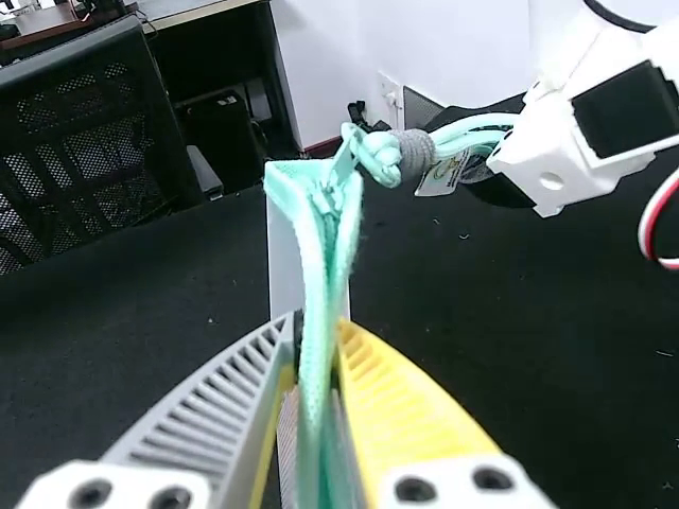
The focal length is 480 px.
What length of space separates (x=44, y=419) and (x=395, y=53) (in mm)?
1340

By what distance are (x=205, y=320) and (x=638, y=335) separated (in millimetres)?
345

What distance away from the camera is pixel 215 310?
0.450 metres

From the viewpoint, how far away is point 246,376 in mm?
109

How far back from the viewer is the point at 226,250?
0.515m

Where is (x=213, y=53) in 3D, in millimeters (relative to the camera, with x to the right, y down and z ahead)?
(-420, -668, 1609)

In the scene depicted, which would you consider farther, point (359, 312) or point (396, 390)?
point (359, 312)

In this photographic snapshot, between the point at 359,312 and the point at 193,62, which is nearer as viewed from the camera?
the point at 359,312

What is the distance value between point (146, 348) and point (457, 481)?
41.6cm

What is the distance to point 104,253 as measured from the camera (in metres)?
0.578

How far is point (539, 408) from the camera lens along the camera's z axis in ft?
0.974

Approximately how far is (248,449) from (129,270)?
498 mm

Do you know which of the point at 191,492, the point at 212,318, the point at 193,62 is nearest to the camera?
the point at 191,492

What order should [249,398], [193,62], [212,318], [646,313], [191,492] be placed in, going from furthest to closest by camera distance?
[193,62] > [212,318] > [646,313] > [249,398] > [191,492]

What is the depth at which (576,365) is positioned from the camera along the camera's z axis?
0.311 metres

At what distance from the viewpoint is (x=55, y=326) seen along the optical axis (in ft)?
1.652

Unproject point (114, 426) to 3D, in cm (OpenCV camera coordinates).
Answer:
(-18.0, 13.8, 38.4)

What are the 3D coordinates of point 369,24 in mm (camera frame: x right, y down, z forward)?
(96, -728, 1534)

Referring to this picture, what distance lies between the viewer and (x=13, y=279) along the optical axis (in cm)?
59.6

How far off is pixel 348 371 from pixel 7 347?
1.738 feet

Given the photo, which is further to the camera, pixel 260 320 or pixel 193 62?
pixel 193 62

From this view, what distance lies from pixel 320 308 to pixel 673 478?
24.3cm

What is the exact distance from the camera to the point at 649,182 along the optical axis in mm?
413
